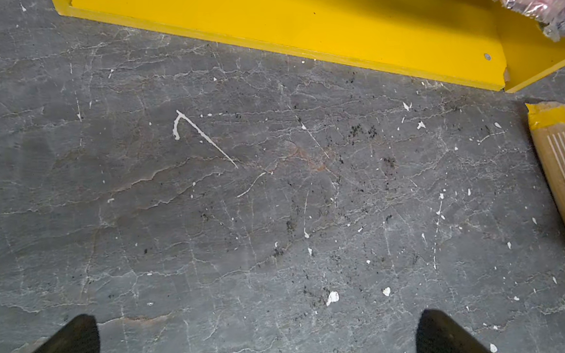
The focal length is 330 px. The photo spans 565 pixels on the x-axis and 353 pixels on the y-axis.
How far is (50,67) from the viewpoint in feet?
0.810

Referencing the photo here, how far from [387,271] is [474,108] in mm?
223

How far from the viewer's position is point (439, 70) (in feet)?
1.244

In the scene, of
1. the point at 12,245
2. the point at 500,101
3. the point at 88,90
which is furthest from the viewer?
the point at 500,101

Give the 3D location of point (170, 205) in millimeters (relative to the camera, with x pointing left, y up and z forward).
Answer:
(89, -20, 254)

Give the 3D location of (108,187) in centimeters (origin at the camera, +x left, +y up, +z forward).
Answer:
(13.3, -0.7, 24.1)

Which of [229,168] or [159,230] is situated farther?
[229,168]

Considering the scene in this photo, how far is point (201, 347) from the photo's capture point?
238mm

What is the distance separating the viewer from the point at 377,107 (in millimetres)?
348

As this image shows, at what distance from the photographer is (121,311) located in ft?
0.742

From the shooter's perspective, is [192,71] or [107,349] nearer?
[107,349]

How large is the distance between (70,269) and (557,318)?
44.2 cm

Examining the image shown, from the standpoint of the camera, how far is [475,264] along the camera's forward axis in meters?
0.338

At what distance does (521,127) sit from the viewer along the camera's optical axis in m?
0.414

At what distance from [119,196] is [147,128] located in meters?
0.055

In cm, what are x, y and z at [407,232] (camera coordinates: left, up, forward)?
(-11.6, -4.7, 32.1)

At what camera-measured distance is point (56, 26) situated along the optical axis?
0.256 m

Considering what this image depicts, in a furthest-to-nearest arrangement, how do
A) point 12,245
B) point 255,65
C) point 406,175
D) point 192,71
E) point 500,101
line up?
point 500,101 → point 406,175 → point 255,65 → point 192,71 → point 12,245

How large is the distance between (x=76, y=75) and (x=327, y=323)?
0.277 meters

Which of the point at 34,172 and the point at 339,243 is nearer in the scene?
the point at 34,172

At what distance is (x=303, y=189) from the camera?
295mm

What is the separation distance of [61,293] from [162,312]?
0.222 ft

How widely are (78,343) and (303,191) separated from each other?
0.224m
